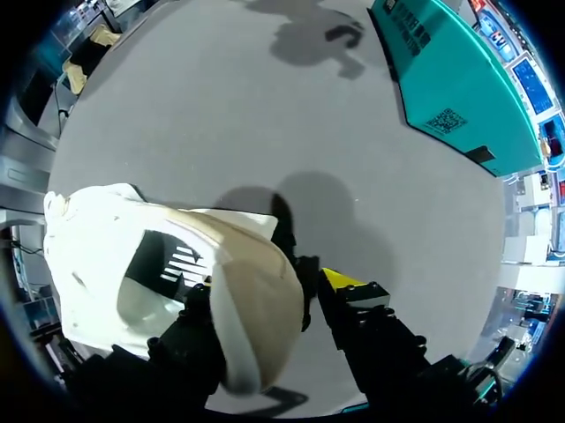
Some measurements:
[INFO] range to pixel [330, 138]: 166 millimetres
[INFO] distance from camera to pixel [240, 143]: 160 millimetres
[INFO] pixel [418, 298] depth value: 155 millimetres
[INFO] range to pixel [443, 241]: 164 millimetres
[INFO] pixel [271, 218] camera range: 151 millimetres
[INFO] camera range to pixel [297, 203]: 158 millimetres
